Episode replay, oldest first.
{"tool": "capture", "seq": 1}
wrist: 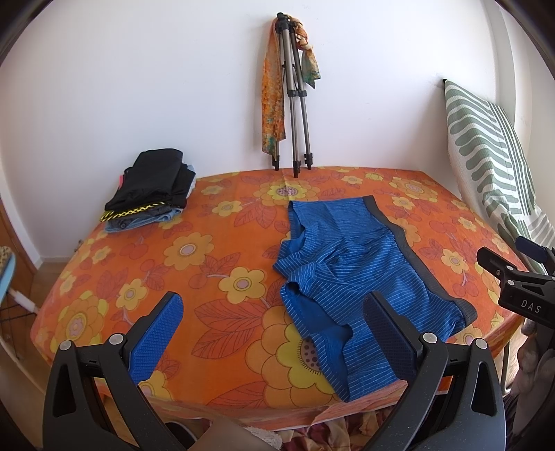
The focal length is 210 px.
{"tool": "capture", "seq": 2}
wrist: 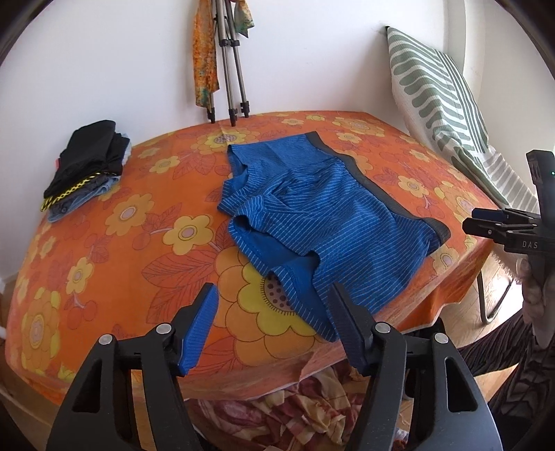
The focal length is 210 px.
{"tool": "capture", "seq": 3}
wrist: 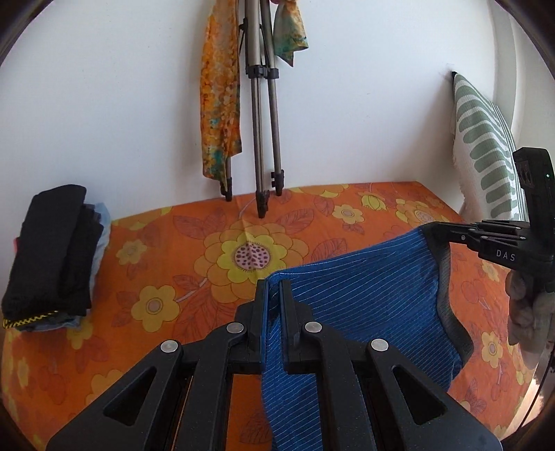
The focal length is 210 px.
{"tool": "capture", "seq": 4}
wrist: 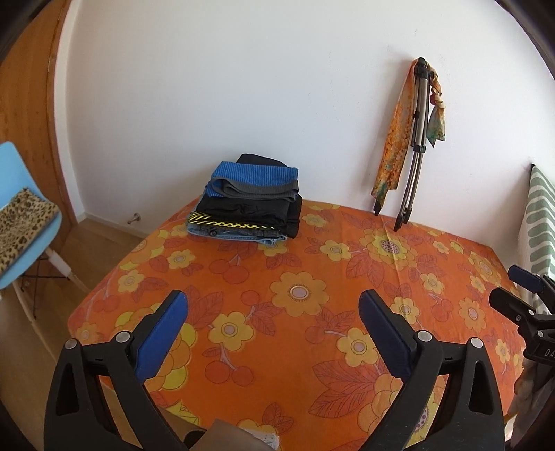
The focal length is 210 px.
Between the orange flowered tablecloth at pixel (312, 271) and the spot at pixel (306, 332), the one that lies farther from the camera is the orange flowered tablecloth at pixel (312, 271).
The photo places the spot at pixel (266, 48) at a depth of four hundred fifty-seven millimetres.
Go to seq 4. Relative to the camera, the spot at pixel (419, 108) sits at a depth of three hundred ninety-three millimetres.
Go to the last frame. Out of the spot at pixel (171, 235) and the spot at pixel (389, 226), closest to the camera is the spot at pixel (171, 235).
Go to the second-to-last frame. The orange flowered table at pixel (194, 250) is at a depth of three hundred twenty-four millimetres.
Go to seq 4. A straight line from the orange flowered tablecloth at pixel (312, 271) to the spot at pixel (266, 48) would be six hundred twenty-three millimetres long.
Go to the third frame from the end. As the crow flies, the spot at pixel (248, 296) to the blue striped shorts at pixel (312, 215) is one hundred thirty-two millimetres.
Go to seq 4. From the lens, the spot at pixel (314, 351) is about two hundred seventy-two millimetres away.
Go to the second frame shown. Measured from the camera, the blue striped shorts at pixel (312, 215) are two hundred seventy-one millimetres away.
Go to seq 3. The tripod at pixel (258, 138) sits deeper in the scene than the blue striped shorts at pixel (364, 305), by one hundred twenty-eight millimetres.
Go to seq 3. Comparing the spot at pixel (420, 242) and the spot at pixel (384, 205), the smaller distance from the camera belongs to the spot at pixel (420, 242).
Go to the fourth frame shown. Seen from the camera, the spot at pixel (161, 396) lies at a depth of one hundred eighty-eight millimetres.
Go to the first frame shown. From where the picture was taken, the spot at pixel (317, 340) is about two hundred three millimetres away.
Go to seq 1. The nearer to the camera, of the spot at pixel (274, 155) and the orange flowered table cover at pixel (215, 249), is the orange flowered table cover at pixel (215, 249).
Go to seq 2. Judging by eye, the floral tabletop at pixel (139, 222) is two hundred eighty-six millimetres from the camera.
